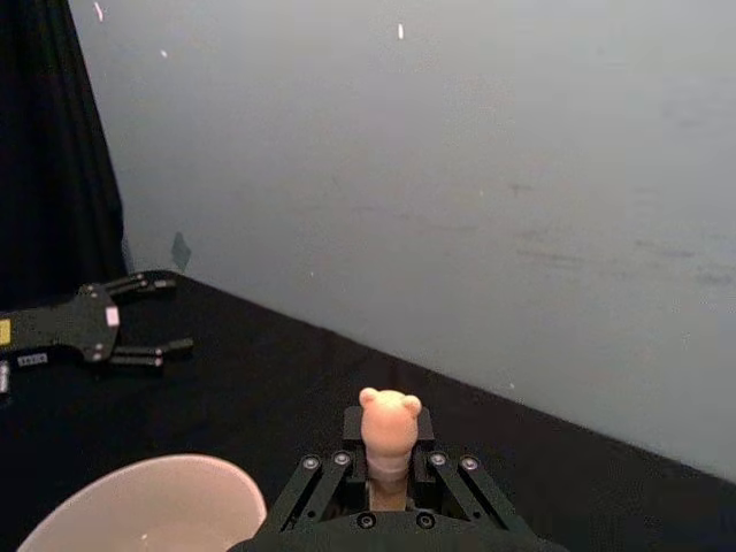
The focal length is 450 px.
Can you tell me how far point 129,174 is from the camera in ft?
2.799

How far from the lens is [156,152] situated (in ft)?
2.532

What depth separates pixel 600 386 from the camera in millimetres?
419

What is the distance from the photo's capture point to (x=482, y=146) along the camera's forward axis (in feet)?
1.386

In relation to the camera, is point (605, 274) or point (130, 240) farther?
point (130, 240)

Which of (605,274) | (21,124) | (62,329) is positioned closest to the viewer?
(62,329)

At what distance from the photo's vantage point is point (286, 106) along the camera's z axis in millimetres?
559

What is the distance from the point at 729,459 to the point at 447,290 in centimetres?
27.9

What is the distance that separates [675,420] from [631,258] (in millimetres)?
148

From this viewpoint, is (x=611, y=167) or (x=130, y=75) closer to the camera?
(x=611, y=167)

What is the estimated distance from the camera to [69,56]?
2.647 feet

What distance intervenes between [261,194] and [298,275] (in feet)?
0.409

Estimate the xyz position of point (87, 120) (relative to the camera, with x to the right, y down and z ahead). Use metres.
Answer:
(-0.518, -0.292, 0.839)

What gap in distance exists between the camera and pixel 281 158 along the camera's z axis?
59.2cm

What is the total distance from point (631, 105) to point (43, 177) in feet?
3.101

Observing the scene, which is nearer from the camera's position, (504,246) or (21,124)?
(504,246)

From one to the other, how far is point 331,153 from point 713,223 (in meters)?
0.376

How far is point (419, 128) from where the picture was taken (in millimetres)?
457

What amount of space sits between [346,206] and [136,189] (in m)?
0.522

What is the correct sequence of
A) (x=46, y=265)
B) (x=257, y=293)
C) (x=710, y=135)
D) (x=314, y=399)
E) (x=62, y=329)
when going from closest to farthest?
(x=710, y=135)
(x=62, y=329)
(x=314, y=399)
(x=257, y=293)
(x=46, y=265)

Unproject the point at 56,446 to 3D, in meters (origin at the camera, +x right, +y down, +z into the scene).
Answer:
(-0.286, 0.159, 0.416)

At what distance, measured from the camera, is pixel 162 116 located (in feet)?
2.396

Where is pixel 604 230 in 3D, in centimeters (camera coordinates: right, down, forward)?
(20.1, -3.8, 37.9)
